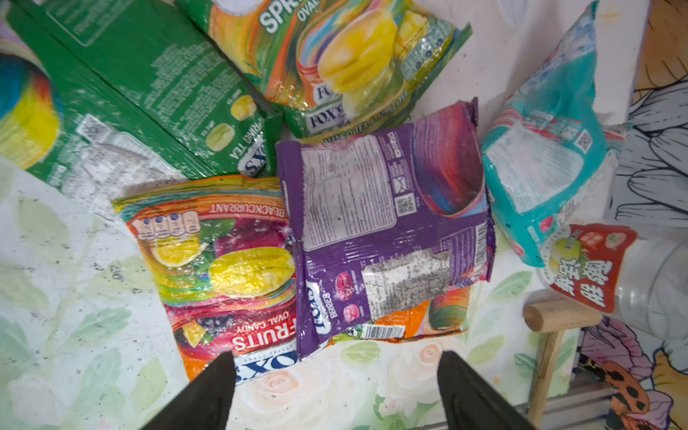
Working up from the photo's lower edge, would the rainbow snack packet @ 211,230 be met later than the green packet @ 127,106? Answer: no
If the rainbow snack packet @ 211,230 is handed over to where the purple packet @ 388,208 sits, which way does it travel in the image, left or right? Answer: right
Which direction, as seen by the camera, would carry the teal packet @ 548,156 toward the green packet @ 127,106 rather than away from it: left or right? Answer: left
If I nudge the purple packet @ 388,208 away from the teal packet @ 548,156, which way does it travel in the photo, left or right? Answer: left
